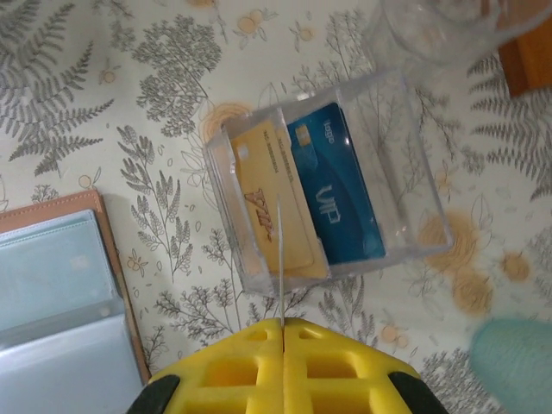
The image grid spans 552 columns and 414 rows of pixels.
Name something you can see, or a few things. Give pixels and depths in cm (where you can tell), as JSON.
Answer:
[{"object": "holder", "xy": [52, 302], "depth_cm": 21.0}, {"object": "clear tumbler", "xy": [440, 26]}, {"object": "clear plastic box", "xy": [405, 130]}, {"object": "teal cup", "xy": [513, 362], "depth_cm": 19.9}, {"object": "thin teal credit card", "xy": [338, 190], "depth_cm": 18.8}, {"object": "tan card", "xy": [267, 203], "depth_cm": 20.0}]

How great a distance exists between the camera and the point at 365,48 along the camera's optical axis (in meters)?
0.240

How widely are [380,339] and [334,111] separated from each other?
160 mm

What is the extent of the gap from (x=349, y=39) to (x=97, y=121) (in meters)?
0.187

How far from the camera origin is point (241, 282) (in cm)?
23.0

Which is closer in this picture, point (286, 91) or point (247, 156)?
point (247, 156)

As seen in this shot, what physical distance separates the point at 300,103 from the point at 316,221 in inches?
2.67

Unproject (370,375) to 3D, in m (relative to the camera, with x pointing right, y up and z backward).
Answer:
(0.017, -0.031, -0.061)

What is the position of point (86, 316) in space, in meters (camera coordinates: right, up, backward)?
(-0.122, -0.069, -0.212)

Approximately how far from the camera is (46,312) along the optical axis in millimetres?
210

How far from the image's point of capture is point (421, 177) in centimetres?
24.2

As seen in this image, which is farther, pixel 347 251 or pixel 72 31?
pixel 72 31

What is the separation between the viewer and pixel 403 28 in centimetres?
18.0

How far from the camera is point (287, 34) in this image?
0.240 metres

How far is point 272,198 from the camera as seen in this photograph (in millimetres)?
197

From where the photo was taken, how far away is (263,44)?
9.39 inches

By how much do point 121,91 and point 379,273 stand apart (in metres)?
0.220

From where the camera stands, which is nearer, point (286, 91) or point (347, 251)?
point (347, 251)
